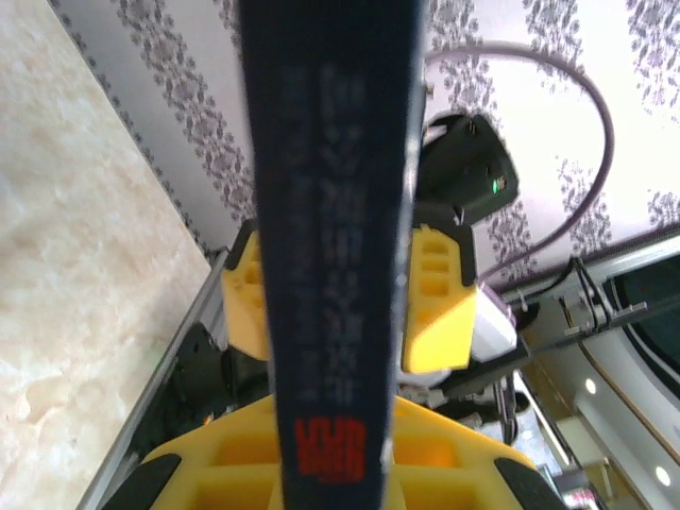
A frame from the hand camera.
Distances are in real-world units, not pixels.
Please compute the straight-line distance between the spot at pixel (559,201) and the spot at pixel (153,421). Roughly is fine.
697 mm

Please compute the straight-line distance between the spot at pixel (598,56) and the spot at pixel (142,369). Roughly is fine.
746 mm

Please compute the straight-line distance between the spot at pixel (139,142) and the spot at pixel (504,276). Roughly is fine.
674 mm

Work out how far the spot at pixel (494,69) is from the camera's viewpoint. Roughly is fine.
623 mm

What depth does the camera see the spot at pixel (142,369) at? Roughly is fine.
428 mm

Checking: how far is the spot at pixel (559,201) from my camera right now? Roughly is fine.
718 mm

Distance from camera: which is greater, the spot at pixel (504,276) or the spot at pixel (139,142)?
the spot at pixel (504,276)

